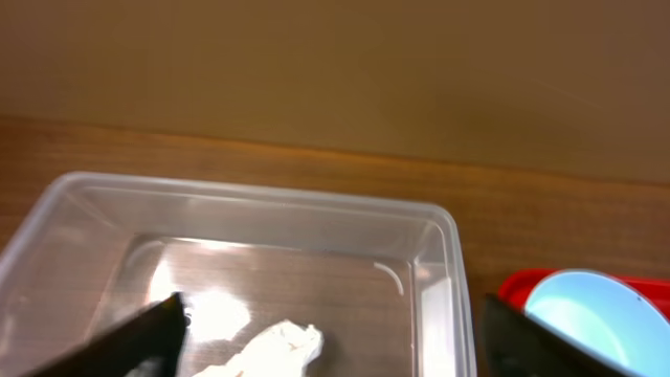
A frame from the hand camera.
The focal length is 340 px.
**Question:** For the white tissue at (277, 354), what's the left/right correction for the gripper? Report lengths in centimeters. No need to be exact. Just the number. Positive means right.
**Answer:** -4

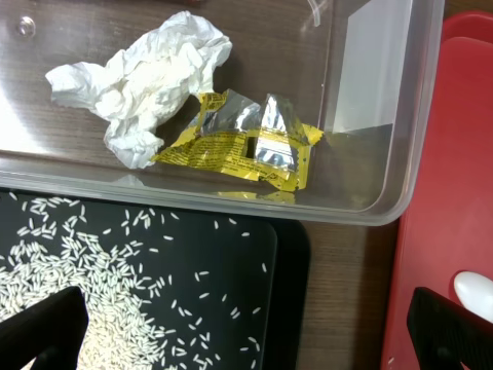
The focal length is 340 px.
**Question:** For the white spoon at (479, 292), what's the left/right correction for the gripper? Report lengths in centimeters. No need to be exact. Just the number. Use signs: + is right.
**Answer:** 19

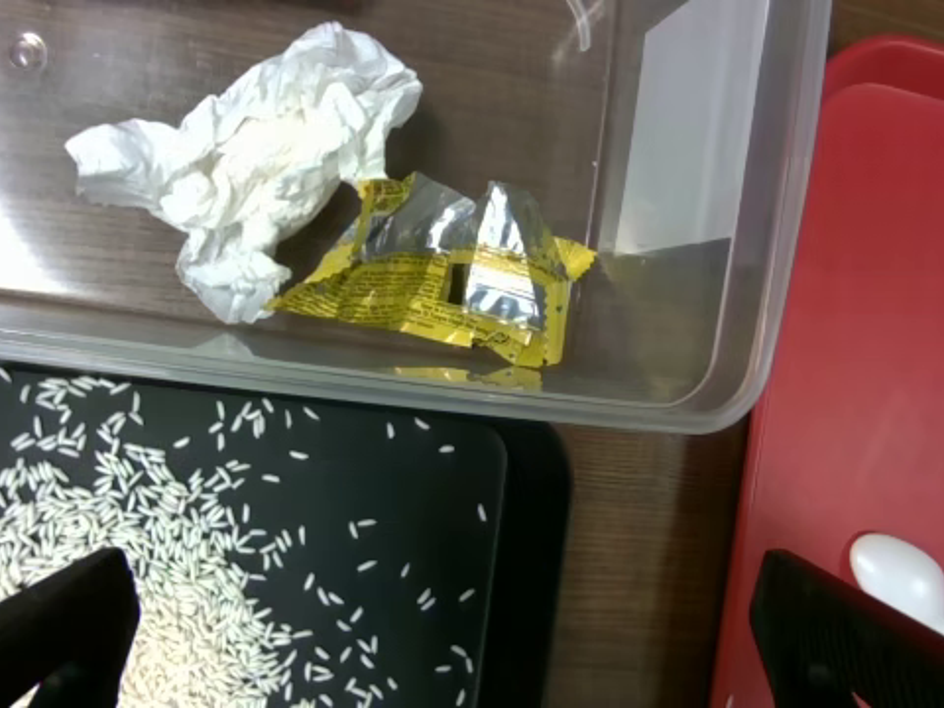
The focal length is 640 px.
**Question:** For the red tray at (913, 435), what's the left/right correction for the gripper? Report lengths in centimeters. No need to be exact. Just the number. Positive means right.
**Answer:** 20

